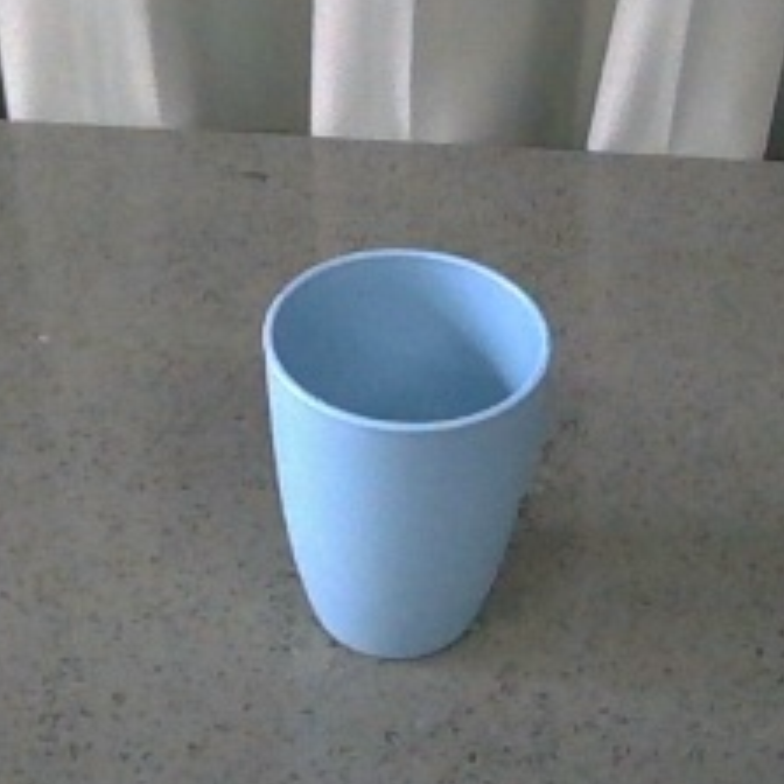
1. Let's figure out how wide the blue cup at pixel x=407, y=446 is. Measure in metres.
0.070 m wide.
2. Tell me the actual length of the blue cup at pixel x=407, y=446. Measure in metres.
About 0.120 m, I think.
